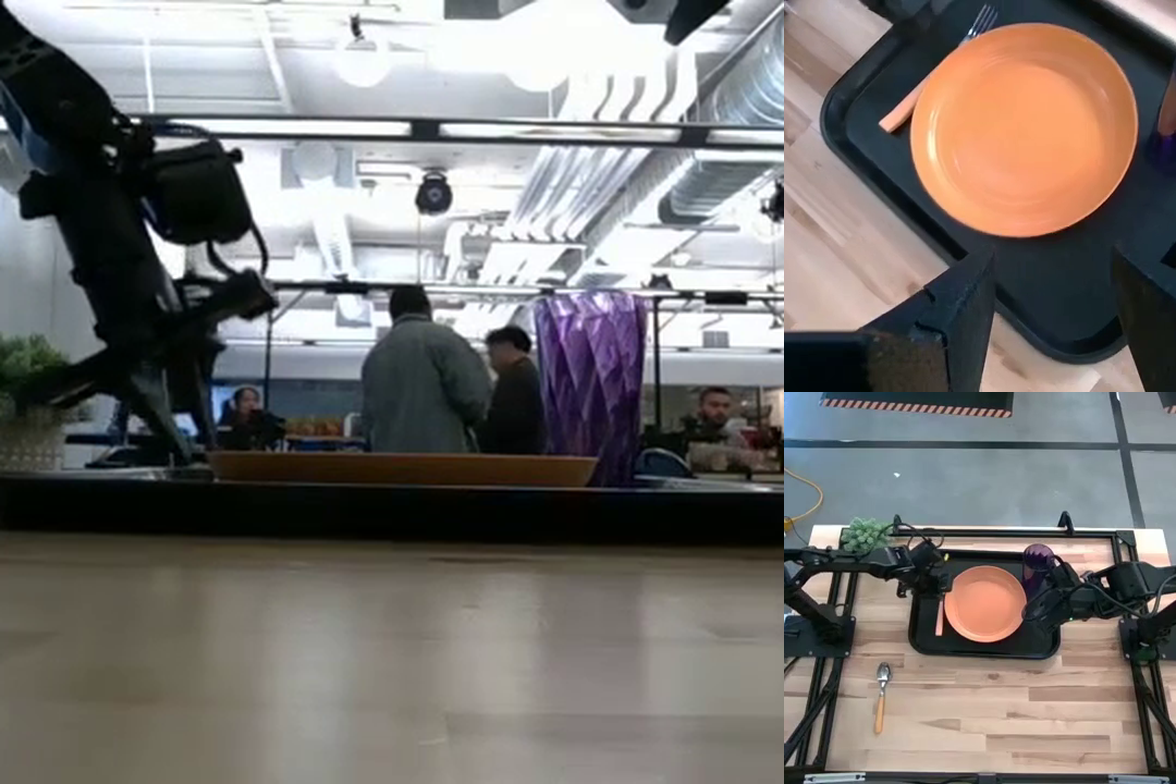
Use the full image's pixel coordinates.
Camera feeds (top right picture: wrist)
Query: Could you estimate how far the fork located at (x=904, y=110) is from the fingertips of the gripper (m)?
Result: 0.384 metres
